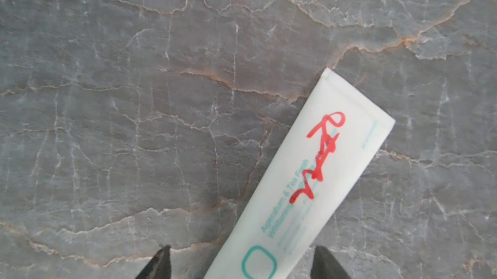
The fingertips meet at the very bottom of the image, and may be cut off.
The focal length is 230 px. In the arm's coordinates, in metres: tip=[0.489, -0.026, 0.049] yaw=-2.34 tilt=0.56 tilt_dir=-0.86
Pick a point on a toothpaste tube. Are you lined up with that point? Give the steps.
Toothpaste tube: pixel (292, 192)
Spot straight below the gripper: (236, 257)
Gap right in the picture: about 0.027 m
Gap up in the picture: about 0.026 m
Picture right, in the arm's axes = (cos(yaw), sin(yaw)) = (cos(-2.34), sin(-2.34)) = (-0.696, -0.718)
Picture up, in the arm's axes = (-sin(yaw), cos(yaw)) = (0.718, -0.696)
Move = gap right * picture right + gap up * picture up = 0.027 * (-0.696, -0.718) + 0.026 * (0.718, -0.696) = (0.000, -0.037) m
Goal = tip + move = (0.489, -0.026) + (0.000, -0.037) = (0.489, -0.063) m
Length of the move = sqrt(0.000^2 + (-0.037)^2) = 0.037 m
Lined up (within 0.02 m)? 0.037 >= 0.02, so no
